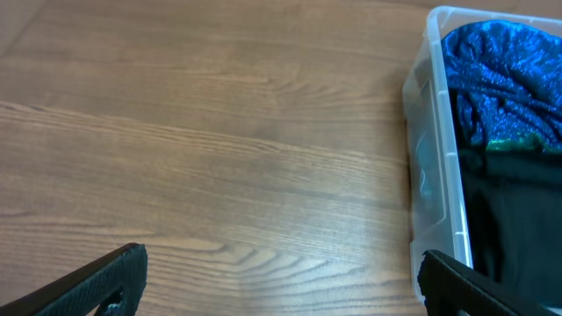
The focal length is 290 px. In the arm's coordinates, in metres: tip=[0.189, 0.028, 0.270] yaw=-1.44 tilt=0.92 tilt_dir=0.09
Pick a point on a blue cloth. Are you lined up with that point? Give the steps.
Blue cloth: pixel (502, 55)
Going straight down, the gripper lands at: (269, 289)
Offset right in the picture ≈ 0.259 m
Offset up in the picture ≈ 0.238 m
Picture right, in the arm's axes = (cos(yaw), sin(yaw)) = (cos(-1.44), sin(-1.44)) = (0.130, -0.991)
Picture up, in the arm's axes = (-sin(yaw), cos(yaw)) = (0.991, 0.130)
Move = offset right · picture right + offset up · picture up = 0.259 · (0.130, -0.991) + 0.238 · (0.991, 0.130) = (0.270, -0.226) m
New position = tip + move = (0.189, 0.028) + (0.270, -0.226) = (0.459, -0.198) m
Length of the move = √(0.270² + (-0.226)²) = 0.352 m
Lined up (within 0.02 m)? 0.352 ≥ 0.02, so no
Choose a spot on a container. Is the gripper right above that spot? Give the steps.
Container: pixel (437, 200)
Going straight down, the gripper lands at: (269, 289)
Offset right in the picture ≈ 0.180 m
Offset up in the picture ≈ 0.084 m
Picture right, in the arm's axes = (cos(yaw), sin(yaw)) = (cos(-1.44), sin(-1.44)) = (0.130, -0.991)
Picture up, in the arm's axes = (-sin(yaw), cos(yaw)) = (0.991, 0.130)
Move = offset right · picture right + offset up · picture up = 0.180 · (0.130, -0.991) + 0.084 · (0.991, 0.130) = (0.107, -0.167) m
New position = tip + move = (0.189, 0.028) + (0.107, -0.167) = (0.296, -0.139) m
Length of the move = √(0.107² + (-0.167)²) = 0.198 m
Lined up (within 0.02 m)? 0.198 ≥ 0.02, so no
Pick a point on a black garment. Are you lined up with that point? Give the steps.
Black garment: pixel (512, 180)
Going straight down, the gripper lands at: (269, 289)
Offset right in the picture ≈ 0.261 m
Offset up in the picture ≈ 0.105 m
Picture right, in the arm's axes = (cos(yaw), sin(yaw)) = (cos(-1.44), sin(-1.44)) = (0.130, -0.991)
Picture up, in the arm's axes = (-sin(yaw), cos(yaw)) = (0.991, 0.130)
Move = offset right · picture right + offset up · picture up = 0.261 · (0.130, -0.991) + 0.105 · (0.991, 0.130) = (0.138, -0.245) m
New position = tip + move = (0.189, 0.028) + (0.138, -0.245) = (0.327, -0.217) m
Length of the move = √(0.138² + (-0.245)²) = 0.281 m
Lined up (within 0.02 m)? 0.281 ≥ 0.02, so no
